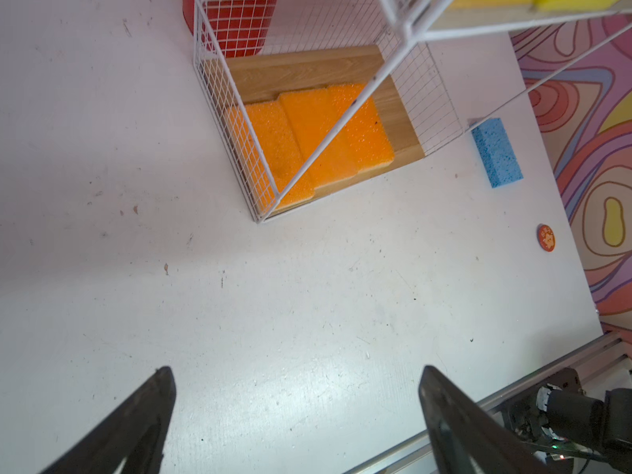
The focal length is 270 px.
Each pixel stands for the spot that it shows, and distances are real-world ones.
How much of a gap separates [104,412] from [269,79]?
37.2 cm

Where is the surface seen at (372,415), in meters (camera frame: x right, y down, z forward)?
(0.067, 0.200, 0.328)

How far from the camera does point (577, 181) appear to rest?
640 mm

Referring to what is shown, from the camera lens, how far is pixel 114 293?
23.5cm

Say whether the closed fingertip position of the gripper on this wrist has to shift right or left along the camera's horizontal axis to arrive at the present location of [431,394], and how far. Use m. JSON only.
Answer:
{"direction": "right", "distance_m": 0.045}

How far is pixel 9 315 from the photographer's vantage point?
20.1 centimetres

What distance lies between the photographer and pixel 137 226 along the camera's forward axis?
0.829ft

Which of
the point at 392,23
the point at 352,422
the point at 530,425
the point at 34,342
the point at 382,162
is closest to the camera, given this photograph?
the point at 392,23

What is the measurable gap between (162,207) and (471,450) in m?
0.291

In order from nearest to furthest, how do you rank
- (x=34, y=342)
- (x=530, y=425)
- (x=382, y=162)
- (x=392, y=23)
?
(x=392, y=23)
(x=34, y=342)
(x=382, y=162)
(x=530, y=425)

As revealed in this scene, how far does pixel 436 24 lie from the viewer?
98mm

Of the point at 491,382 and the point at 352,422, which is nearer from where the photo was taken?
the point at 352,422

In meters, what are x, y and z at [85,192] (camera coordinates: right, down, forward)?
(-0.223, -0.040, 0.238)

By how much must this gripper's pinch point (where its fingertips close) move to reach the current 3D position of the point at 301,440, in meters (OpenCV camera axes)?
(-0.008, 0.154, 0.192)

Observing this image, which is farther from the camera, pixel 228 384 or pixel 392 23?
pixel 228 384

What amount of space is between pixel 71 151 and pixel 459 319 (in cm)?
52.4

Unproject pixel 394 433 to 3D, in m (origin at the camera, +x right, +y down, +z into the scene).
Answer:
(0.094, 0.224, 0.335)

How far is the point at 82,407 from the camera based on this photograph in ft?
0.696

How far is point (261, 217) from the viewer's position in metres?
0.296

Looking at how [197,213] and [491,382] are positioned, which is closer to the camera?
[197,213]

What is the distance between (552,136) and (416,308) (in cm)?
59.4

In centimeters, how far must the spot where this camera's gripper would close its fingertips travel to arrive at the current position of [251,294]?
20.7

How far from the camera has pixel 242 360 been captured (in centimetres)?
27.4

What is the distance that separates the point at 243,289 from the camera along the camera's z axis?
28.8 cm

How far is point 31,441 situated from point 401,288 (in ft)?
1.311

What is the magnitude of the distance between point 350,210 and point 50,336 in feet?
1.098

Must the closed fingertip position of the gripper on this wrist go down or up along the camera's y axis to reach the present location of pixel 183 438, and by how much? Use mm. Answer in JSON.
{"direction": "down", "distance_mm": 125}
